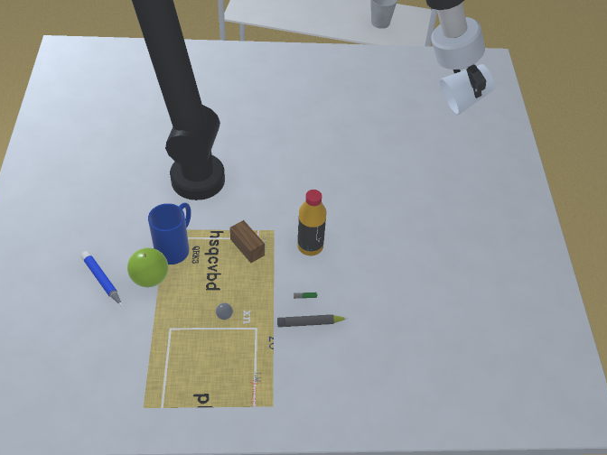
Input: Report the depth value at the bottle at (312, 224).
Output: 1.42 meters
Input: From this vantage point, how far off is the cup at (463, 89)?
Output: 1.26 meters
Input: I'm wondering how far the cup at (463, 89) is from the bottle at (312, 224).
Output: 0.38 meters
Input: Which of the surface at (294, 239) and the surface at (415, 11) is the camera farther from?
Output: the surface at (415, 11)
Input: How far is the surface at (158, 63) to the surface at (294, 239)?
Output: 0.43 meters
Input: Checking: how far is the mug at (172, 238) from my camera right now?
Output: 1.41 meters
